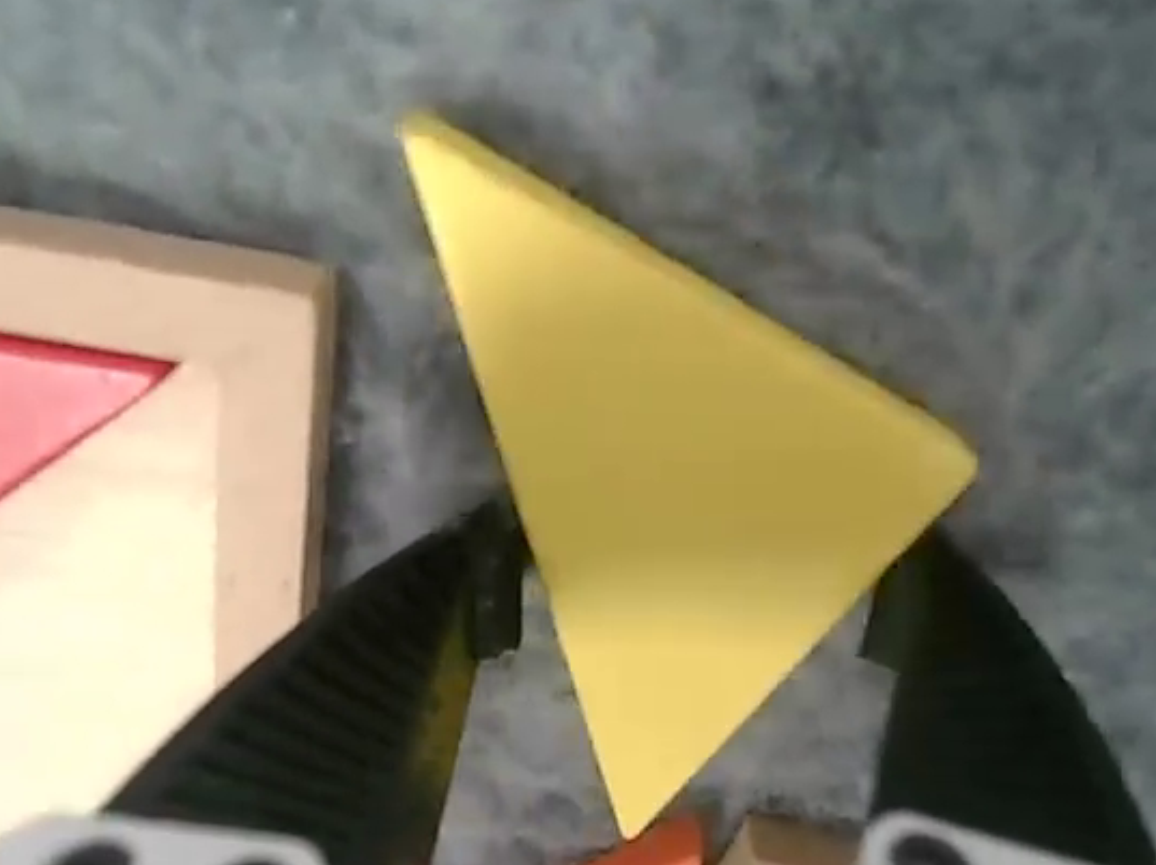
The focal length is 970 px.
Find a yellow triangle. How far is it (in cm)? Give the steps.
Position in the image: (715, 480)
Edge pixels: (510, 480), (853, 371)
Size in the image = √((853 - 510)² + (480 - 371)²) = 360 px
Real size ≈ 3.7 cm
Depth = focal length · real size / size in the image = 970 · 3.7 / 360 = 10.0 cm
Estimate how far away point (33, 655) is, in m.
0.120
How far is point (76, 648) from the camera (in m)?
0.119
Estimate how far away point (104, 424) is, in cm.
9.8
